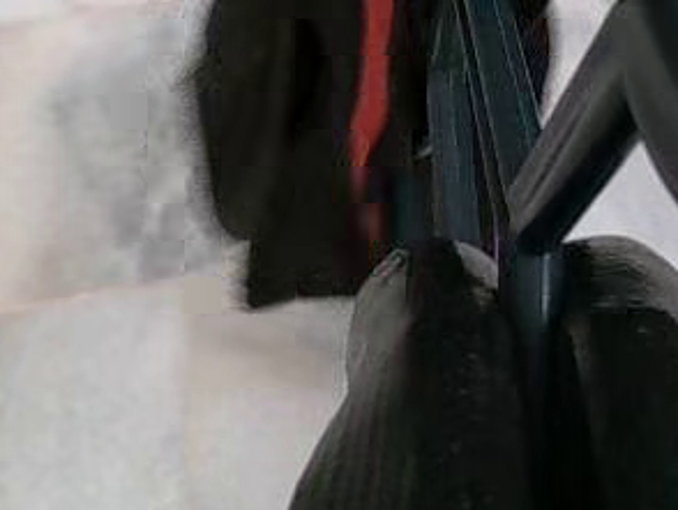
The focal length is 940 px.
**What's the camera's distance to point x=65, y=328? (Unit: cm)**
79.2 cm.

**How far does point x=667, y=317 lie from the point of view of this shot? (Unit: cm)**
7.0 cm.

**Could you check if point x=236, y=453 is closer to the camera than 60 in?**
Yep.

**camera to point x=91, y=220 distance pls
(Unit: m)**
0.804 m.

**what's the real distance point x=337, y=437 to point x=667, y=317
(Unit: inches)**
1.1 in.

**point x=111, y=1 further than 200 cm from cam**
Nope.

